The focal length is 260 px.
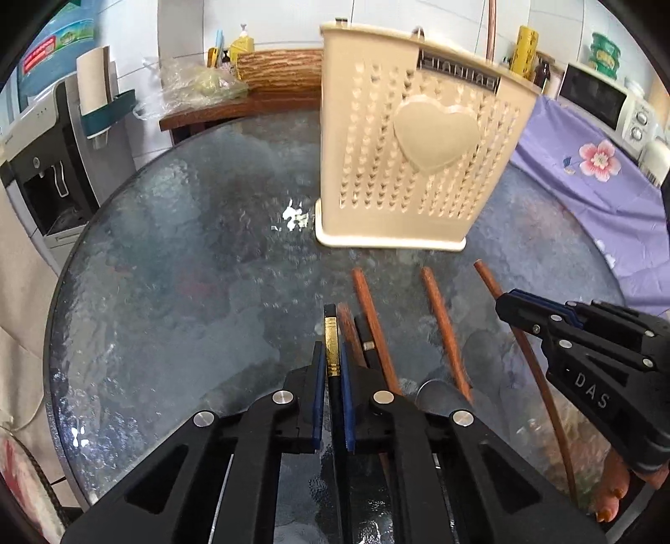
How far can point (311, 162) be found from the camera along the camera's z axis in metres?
0.292

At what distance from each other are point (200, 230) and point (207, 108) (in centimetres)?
56.3

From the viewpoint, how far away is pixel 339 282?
0.180 metres

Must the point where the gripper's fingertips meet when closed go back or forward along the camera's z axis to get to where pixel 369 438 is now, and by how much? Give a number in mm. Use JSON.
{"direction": "back", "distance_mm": 65}

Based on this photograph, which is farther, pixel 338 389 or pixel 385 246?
pixel 385 246

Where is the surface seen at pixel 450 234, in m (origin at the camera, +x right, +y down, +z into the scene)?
(0.098, -0.040, 0.199)

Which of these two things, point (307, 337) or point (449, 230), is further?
point (449, 230)

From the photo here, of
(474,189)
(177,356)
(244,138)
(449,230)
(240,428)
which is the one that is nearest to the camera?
(240,428)

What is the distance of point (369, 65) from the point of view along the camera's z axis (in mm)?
93

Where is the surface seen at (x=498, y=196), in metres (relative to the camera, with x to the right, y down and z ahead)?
(0.233, -0.122, 0.297)

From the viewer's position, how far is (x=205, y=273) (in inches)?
6.91

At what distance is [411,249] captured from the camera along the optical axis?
0.674 feet

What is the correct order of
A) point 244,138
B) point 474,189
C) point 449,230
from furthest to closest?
point 244,138, point 449,230, point 474,189

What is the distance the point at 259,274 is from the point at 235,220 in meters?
0.071

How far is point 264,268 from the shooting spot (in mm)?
183

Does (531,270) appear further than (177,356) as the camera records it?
Yes

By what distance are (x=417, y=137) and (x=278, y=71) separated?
621mm

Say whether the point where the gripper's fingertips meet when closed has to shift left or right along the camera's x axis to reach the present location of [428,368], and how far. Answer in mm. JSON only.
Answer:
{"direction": "right", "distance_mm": 58}

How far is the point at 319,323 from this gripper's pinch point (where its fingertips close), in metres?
0.031

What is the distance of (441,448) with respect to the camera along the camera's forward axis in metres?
0.064

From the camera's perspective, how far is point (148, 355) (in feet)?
0.430

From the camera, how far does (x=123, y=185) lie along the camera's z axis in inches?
10.06

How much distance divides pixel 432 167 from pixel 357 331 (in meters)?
0.115

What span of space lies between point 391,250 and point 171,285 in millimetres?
175

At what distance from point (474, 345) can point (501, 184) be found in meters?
0.315

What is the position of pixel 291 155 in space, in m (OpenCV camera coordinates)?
(-0.057, -0.165, 0.303)

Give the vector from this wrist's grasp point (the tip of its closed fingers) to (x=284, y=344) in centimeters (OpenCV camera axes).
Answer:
(-3.0, 0.2, 1.8)
